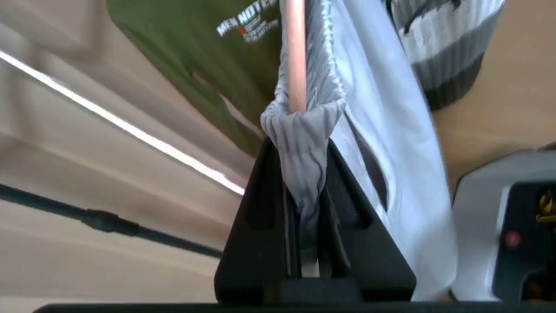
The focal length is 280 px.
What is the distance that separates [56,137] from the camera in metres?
0.487

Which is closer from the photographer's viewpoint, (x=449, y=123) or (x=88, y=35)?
(x=88, y=35)

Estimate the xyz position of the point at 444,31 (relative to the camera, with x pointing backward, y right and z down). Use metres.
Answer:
(-0.787, 0.475, -0.353)

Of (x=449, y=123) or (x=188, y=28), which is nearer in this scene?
(x=188, y=28)

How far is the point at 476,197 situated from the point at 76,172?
92.4 centimetres

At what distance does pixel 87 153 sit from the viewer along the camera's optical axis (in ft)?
1.738

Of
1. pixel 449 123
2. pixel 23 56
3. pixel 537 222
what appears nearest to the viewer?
pixel 23 56

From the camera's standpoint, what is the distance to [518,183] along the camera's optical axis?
67.6cm

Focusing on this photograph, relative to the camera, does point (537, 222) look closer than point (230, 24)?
No

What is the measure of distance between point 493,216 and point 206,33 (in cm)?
77.6

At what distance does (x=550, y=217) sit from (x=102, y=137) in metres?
0.990

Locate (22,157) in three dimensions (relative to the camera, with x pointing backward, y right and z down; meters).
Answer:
(-0.464, -0.422, 0.001)

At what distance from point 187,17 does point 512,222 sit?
83.1 cm

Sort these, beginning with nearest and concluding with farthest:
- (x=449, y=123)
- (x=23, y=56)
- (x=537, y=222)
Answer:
(x=23, y=56)
(x=537, y=222)
(x=449, y=123)

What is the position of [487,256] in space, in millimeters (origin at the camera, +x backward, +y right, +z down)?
(-691, 526, 248)

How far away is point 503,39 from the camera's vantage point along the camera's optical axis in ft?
3.362

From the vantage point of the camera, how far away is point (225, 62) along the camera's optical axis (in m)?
0.486

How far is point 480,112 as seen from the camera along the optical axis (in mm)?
968

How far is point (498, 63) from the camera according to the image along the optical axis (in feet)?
3.290

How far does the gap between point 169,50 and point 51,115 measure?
0.763 feet

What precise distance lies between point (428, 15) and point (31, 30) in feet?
2.862

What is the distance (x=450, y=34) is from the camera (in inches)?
31.25

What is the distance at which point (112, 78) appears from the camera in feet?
1.738
